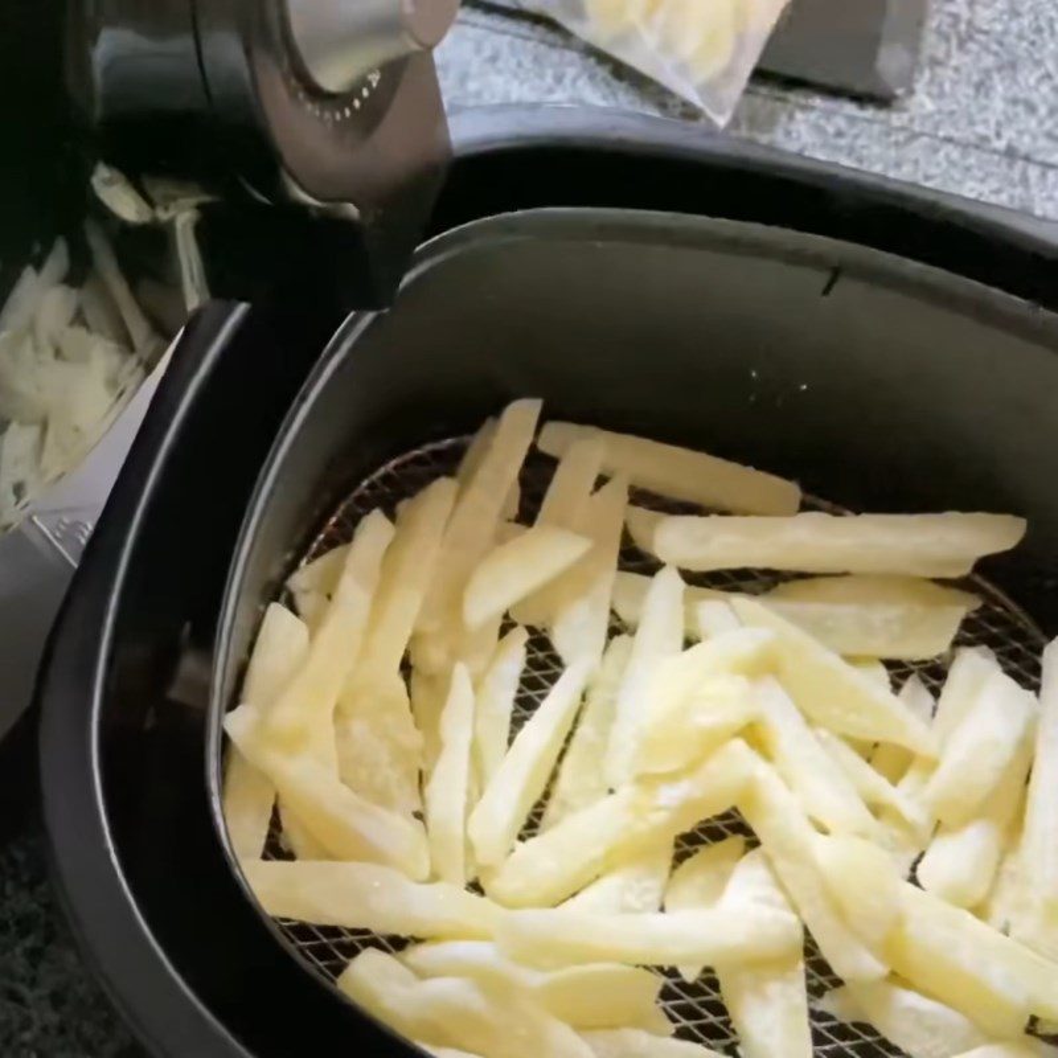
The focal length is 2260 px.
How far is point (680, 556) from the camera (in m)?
0.483
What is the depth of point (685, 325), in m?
0.487
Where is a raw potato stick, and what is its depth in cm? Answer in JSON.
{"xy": [835, 541], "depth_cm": 48.4}
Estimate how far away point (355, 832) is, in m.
0.431
